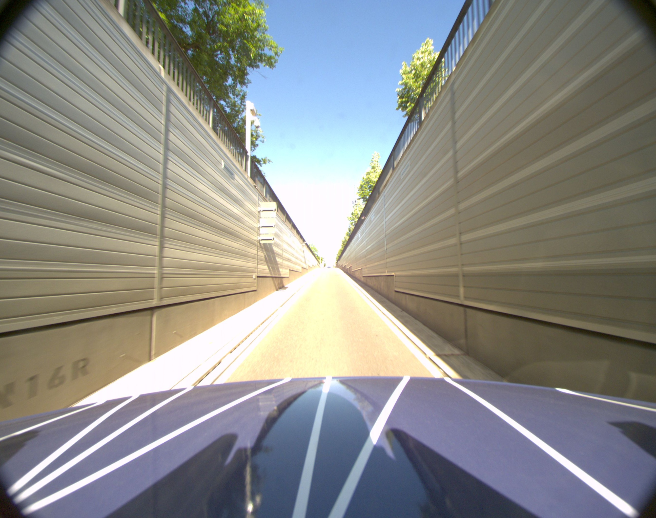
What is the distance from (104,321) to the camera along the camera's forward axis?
9.35ft

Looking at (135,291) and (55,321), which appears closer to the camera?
(55,321)

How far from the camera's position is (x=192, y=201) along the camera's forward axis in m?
4.67

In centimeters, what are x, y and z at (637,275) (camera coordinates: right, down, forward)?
(208, 9, 155)

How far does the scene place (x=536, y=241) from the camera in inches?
89.9

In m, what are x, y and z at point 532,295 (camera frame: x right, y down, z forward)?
(2.05, 0.34, 2.32)

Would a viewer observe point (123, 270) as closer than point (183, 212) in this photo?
Yes

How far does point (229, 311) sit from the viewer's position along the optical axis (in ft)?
20.2

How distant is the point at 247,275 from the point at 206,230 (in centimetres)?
276

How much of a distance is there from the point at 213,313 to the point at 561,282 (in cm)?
596

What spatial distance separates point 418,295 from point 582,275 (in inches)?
140

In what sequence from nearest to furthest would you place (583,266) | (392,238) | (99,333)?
1. (583,266)
2. (99,333)
3. (392,238)

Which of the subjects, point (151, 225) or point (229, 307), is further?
point (229, 307)

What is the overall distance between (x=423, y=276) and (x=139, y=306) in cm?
522

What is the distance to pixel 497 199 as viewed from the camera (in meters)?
2.80

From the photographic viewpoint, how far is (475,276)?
10.6 ft

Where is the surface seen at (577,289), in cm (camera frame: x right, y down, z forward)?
(208, 23, 193)

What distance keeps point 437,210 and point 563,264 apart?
8.14ft

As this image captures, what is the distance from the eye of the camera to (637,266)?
1.54 meters

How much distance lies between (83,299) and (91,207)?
106 cm

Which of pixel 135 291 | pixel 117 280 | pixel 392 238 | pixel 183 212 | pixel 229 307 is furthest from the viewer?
pixel 392 238

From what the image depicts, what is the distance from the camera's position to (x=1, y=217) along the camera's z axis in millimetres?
1953

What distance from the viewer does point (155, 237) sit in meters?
3.66
